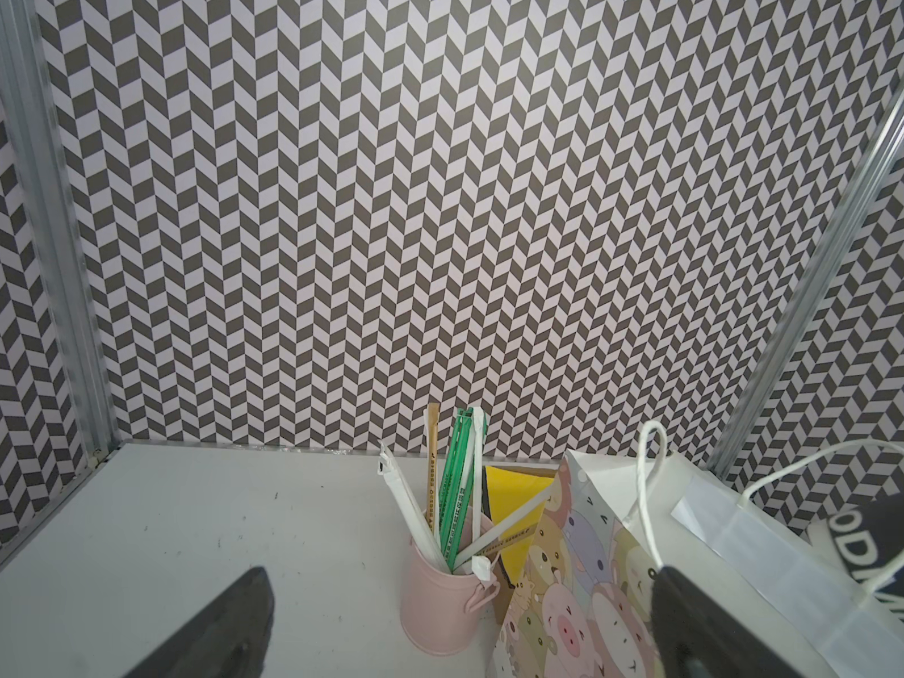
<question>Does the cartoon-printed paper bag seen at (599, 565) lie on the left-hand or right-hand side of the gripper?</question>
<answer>Right.</answer>
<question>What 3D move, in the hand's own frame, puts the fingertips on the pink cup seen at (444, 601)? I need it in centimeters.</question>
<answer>0.7 cm left / 27.6 cm down / 18.1 cm forward.</answer>
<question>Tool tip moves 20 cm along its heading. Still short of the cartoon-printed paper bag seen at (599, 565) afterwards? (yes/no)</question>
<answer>No.</answer>
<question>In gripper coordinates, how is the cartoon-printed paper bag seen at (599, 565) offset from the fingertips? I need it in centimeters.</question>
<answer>9.7 cm right / 12.9 cm down / 10.5 cm forward.</answer>
